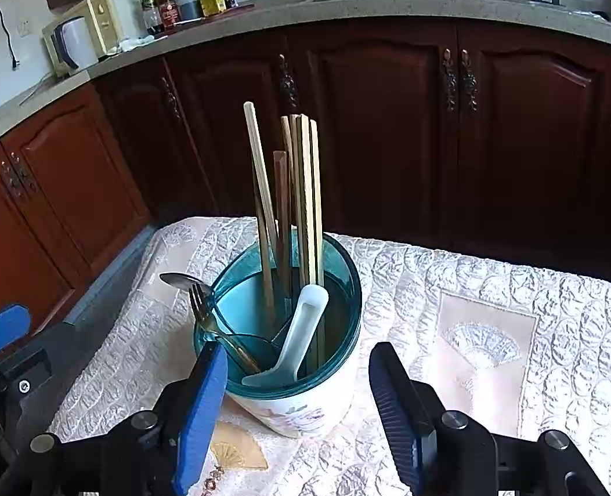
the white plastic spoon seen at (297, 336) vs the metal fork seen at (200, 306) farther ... the metal fork
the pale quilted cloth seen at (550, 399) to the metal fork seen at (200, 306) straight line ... 32 centimetres
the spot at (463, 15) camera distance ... 57 centimetres
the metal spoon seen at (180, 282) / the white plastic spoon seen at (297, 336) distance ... 10 centimetres
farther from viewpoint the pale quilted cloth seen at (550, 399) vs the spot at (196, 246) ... the spot at (196, 246)
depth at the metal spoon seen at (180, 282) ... 25 centimetres
